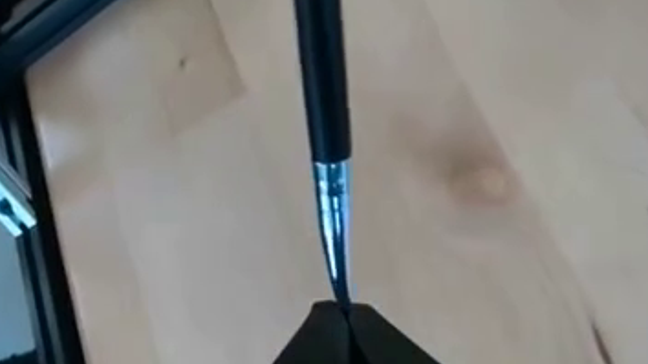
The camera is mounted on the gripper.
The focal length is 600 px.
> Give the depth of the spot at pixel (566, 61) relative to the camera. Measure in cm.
24.7
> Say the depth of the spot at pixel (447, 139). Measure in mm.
257
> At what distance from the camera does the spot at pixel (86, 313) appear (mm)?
312
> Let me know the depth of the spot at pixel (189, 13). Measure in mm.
335
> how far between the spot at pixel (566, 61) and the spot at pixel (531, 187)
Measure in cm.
5.3
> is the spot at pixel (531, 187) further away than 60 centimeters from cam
No.
